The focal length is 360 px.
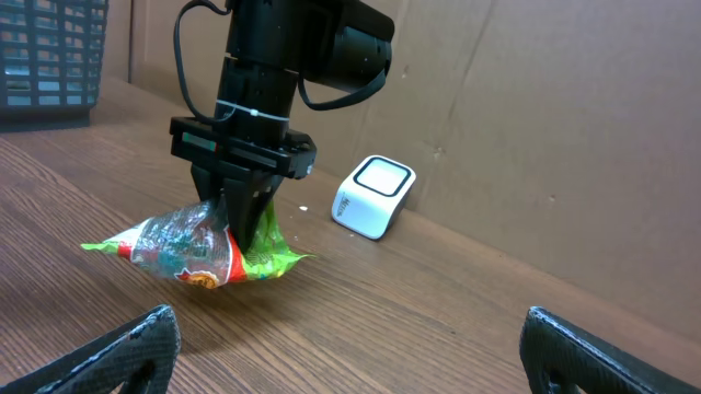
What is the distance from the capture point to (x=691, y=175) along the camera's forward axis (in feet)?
1.535

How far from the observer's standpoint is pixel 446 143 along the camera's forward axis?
1.993 ft

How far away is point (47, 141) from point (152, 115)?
0.807 feet

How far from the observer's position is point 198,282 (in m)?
0.256

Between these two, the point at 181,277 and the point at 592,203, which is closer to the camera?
the point at 181,277

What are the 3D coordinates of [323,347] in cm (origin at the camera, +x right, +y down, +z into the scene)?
(-2.2, 14.0, 32.6)

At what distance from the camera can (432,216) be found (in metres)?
0.648

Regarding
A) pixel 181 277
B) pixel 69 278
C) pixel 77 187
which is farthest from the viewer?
pixel 77 187

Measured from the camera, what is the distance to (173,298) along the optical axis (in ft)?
1.086

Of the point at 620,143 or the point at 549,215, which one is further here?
the point at 549,215

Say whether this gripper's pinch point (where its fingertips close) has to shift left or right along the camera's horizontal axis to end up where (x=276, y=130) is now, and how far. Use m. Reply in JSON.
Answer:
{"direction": "left", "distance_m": 0.052}

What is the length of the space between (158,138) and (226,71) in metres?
0.487

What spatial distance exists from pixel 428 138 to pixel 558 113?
0.197 m

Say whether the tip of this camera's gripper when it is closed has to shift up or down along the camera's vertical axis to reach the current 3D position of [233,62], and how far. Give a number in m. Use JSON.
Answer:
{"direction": "up", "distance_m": 0.128}

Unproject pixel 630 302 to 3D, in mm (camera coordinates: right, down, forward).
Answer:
(429, 162, 533)

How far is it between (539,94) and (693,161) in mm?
210

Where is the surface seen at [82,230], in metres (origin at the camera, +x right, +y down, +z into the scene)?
(-0.287, 0.038, 0.382)

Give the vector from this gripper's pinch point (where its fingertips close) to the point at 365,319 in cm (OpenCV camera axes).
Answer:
(1.9, 9.5, 27.7)

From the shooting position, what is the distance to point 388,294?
16.45 inches

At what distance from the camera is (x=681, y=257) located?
49.3 centimetres

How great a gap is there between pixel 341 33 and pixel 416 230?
1.296ft

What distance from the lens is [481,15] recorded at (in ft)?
1.769

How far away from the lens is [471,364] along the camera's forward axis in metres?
0.352

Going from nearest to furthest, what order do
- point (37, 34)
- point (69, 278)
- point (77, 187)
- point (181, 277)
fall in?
point (181, 277), point (69, 278), point (77, 187), point (37, 34)

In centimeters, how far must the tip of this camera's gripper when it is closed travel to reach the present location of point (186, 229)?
19.9

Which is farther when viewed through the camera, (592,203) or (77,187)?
(592,203)

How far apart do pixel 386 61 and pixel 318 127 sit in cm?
44.0
